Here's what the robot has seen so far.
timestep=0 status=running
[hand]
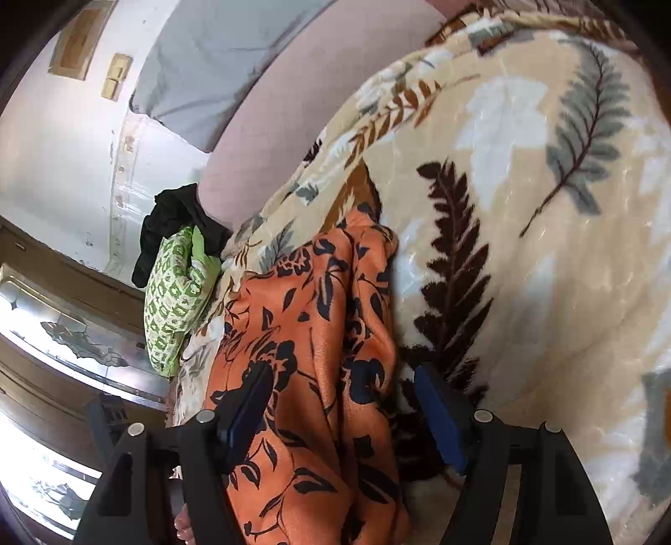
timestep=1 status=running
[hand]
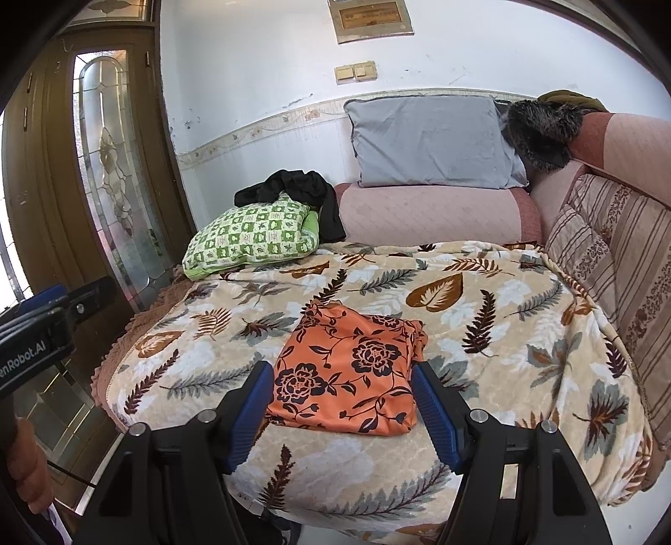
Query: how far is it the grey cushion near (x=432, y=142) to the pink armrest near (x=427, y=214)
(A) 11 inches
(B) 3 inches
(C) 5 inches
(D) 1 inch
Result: (A)
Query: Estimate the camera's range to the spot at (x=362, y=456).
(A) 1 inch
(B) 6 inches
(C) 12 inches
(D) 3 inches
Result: (C)
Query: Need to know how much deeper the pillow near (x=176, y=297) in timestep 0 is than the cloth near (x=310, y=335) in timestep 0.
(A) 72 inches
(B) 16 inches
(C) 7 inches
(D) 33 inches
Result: (B)
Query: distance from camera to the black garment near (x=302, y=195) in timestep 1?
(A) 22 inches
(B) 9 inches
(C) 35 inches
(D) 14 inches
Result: (C)
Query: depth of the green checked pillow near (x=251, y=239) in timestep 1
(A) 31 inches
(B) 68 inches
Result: (A)
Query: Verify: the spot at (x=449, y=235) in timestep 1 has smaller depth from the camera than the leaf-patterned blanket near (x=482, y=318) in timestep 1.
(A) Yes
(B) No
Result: (B)
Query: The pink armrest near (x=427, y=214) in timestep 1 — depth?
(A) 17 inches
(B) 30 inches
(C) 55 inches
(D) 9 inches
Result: (B)
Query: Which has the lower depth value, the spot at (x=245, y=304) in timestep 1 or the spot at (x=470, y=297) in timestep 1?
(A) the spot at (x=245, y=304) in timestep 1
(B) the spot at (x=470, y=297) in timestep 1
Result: (B)
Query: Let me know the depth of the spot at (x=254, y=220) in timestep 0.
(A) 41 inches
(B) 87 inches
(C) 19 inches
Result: (C)
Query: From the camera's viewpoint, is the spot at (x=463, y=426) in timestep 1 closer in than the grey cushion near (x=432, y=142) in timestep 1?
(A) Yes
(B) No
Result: (A)
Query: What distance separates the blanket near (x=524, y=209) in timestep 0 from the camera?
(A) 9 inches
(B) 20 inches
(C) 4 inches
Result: (C)
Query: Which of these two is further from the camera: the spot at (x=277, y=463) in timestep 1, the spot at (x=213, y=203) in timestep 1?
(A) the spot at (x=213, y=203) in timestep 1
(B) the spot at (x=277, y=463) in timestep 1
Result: (A)
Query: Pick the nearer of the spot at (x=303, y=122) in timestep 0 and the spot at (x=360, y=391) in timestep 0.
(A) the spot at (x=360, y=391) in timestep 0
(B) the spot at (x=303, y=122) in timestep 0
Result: (A)
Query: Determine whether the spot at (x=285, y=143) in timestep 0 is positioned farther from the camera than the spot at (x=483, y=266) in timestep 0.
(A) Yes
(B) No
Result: (A)
